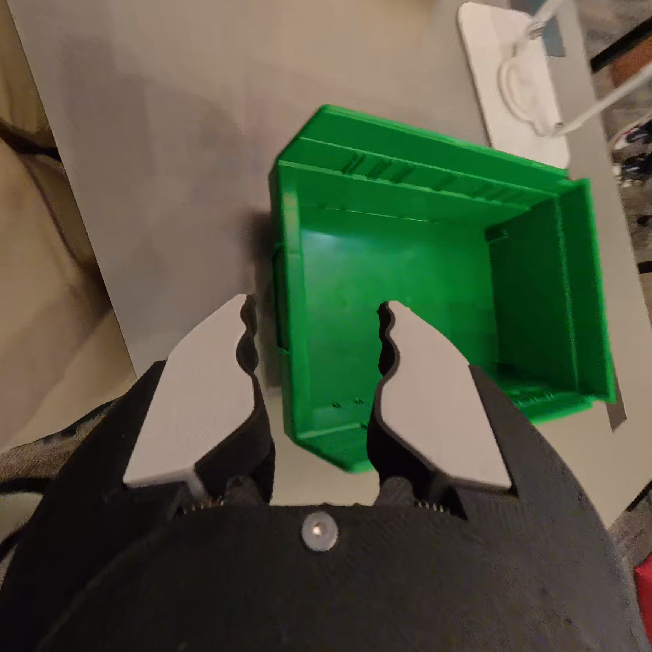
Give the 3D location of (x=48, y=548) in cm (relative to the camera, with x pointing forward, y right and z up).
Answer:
(4.9, -4.6, -3.7)

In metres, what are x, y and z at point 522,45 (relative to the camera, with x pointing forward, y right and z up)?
(0.421, 0.272, 0.389)

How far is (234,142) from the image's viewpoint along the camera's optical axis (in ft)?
0.833

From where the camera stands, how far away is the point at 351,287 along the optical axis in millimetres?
289

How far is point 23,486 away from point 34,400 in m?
0.731

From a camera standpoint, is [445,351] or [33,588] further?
[445,351]

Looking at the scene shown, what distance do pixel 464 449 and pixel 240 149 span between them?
280 millimetres

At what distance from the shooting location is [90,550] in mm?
49

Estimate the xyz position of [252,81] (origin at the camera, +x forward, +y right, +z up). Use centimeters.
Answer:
(26.4, -6.5, 21.7)

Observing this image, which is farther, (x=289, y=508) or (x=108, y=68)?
(x=108, y=68)

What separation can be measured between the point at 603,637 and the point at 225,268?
25.2 cm

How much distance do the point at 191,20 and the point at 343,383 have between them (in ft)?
1.092

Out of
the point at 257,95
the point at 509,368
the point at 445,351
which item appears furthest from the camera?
the point at 509,368

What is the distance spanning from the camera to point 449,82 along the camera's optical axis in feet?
1.211

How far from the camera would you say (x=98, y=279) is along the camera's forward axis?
0.242m

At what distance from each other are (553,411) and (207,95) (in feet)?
1.276

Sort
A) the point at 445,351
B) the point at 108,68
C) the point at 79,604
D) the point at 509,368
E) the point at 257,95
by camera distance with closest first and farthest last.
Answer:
1. the point at 79,604
2. the point at 445,351
3. the point at 108,68
4. the point at 257,95
5. the point at 509,368

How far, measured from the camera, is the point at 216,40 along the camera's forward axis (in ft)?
0.829

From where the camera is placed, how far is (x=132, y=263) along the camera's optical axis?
0.710 ft

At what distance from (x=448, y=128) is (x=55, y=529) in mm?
458

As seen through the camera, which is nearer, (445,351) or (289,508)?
(289,508)

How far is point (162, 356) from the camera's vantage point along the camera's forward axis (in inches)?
8.72

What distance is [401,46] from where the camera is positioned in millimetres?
341
